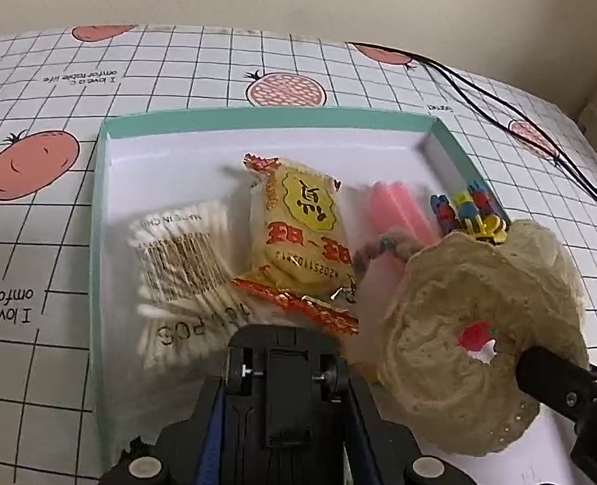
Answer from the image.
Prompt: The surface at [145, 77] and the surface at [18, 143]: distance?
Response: 115 mm

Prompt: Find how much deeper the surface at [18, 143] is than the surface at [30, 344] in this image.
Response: 78 mm

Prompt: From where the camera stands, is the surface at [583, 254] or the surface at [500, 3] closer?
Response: the surface at [583, 254]

